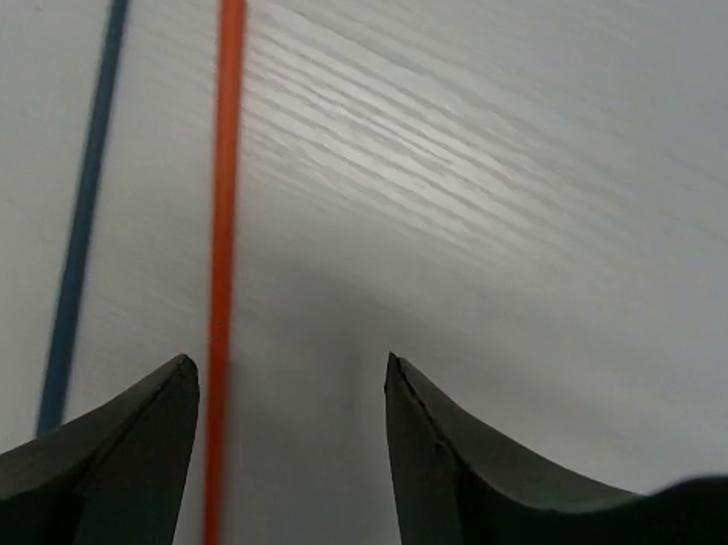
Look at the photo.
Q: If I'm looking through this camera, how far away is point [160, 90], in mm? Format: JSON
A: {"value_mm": 172}
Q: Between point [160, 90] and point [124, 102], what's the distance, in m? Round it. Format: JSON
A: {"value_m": 0.01}
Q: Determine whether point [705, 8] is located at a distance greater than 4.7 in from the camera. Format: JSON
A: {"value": true}
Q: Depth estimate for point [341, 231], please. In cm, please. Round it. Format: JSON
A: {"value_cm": 18}
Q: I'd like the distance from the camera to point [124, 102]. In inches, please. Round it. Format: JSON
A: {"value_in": 7}
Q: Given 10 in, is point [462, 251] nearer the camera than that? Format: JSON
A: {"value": true}
